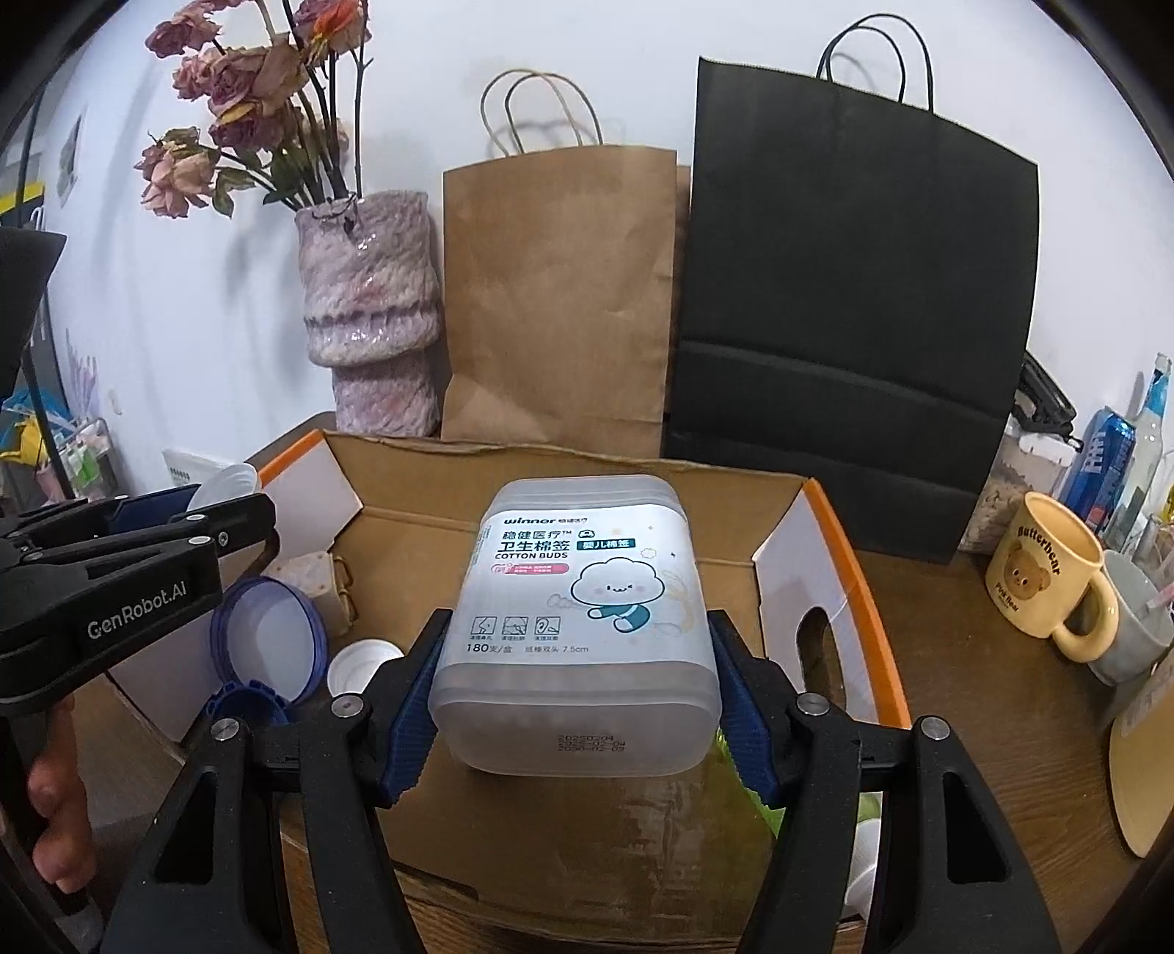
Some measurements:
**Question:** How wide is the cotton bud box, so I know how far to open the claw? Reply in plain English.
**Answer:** The span of the cotton bud box from edge to edge is 0.057 m.

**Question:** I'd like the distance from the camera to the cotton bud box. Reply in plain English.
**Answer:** The distance from the camera to the cotton bud box is 0.092 m.

